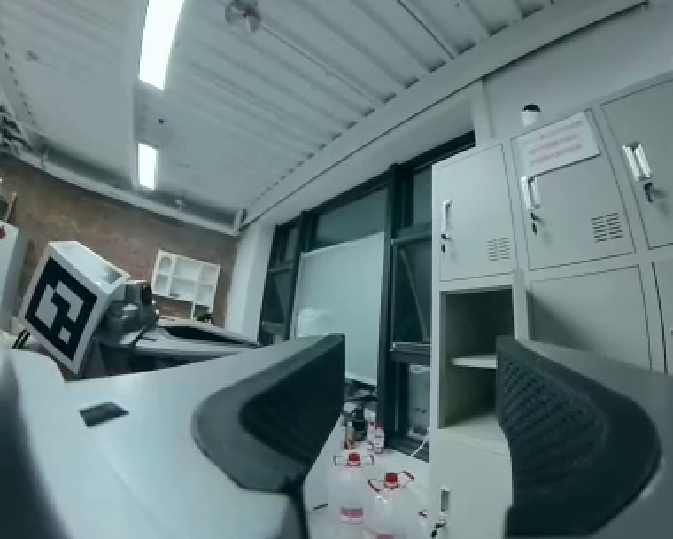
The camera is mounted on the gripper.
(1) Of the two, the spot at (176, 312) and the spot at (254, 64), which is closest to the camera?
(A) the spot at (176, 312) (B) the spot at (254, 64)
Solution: B
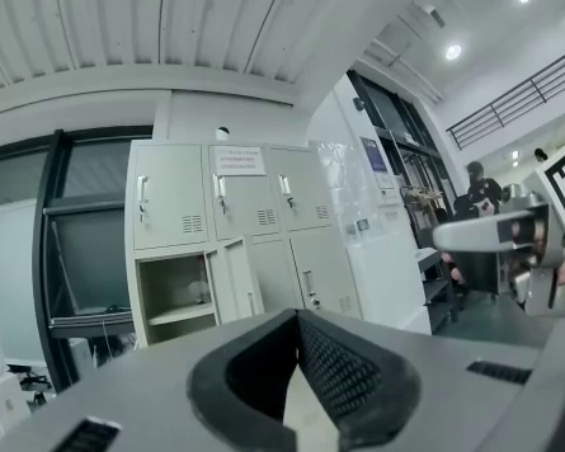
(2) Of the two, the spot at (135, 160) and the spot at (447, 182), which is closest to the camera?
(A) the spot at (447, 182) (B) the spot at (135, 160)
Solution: B
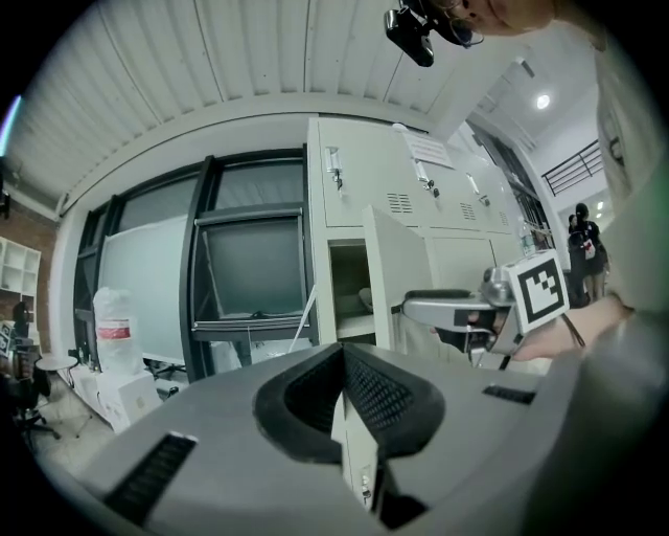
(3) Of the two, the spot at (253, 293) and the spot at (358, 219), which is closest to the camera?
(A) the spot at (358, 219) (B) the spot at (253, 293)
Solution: A
